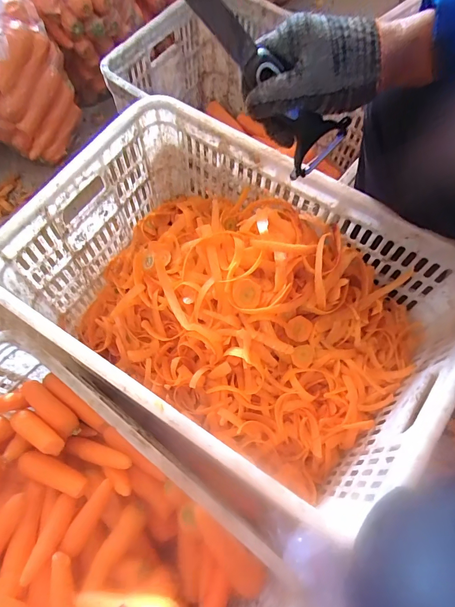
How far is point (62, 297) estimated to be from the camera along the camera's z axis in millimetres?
661

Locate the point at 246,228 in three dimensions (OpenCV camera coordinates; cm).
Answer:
(3.0, -11.6, 62.2)

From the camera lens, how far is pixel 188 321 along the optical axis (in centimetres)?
60.7

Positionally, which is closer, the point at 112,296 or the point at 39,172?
the point at 112,296

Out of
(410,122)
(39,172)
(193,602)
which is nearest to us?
(410,122)

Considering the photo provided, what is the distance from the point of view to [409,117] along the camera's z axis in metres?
0.444

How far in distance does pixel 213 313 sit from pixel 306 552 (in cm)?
36.1

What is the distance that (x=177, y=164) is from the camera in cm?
70.9

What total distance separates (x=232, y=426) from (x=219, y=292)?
0.225 meters

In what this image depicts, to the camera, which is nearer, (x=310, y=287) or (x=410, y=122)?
(x=410, y=122)

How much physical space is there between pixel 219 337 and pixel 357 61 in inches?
15.00

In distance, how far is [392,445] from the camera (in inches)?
17.48

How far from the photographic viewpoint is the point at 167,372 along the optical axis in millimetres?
620

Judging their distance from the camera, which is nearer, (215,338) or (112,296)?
(215,338)

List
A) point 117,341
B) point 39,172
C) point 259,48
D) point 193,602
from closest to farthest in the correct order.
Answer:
point 259,48 → point 193,602 → point 117,341 → point 39,172

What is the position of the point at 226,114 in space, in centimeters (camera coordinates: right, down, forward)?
(-0.5, -49.1, 104.2)

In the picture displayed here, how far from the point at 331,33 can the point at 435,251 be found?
0.320 m

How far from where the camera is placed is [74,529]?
1.635ft

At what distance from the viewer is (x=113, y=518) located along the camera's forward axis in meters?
0.521

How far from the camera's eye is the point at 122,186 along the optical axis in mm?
668

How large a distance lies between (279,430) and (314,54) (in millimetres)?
475

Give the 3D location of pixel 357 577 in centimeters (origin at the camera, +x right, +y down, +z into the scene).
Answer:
(10.5, 22.1, 26.0)

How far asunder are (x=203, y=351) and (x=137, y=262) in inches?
8.48
